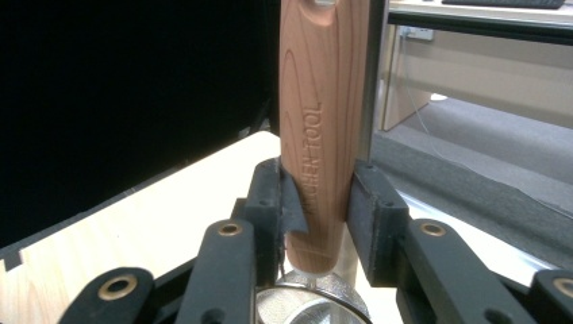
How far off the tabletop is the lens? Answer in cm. 38.4 cm.
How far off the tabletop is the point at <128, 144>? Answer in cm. 6.0 cm.
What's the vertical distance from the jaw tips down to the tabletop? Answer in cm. 30.9 cm.
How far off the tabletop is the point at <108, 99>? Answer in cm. 16.2 cm.
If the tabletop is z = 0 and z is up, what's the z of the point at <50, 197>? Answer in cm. 3.0 cm.
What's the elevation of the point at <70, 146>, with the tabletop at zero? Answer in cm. 10.6 cm.
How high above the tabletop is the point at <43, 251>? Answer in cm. 0.0 cm.
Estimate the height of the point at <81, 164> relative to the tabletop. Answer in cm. 6.5 cm.
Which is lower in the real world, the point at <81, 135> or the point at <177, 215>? The point at <177, 215>.
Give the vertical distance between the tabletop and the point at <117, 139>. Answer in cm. 7.9 cm.
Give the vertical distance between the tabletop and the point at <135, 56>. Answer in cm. 21.9 cm.
